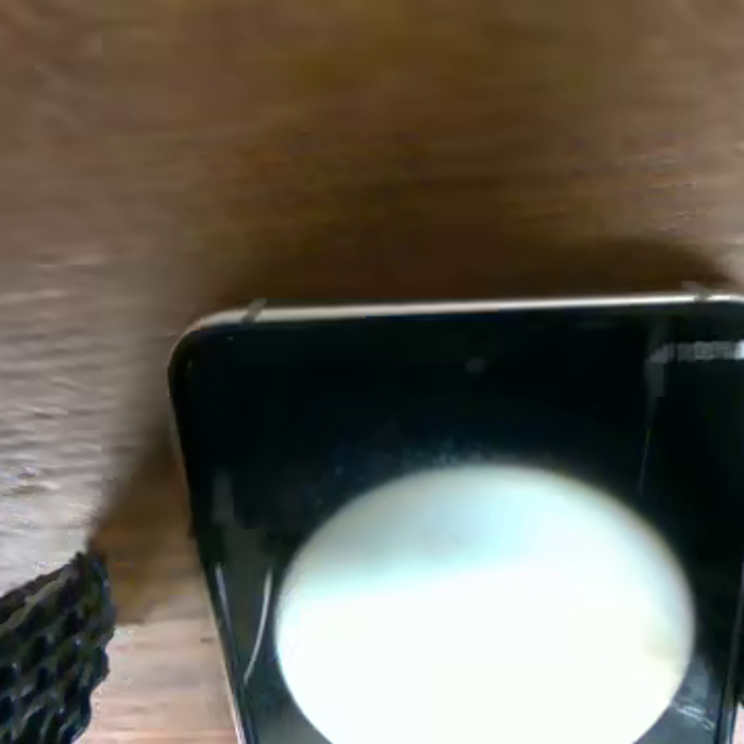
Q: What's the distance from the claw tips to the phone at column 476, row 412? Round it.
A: approx 3 centimeters
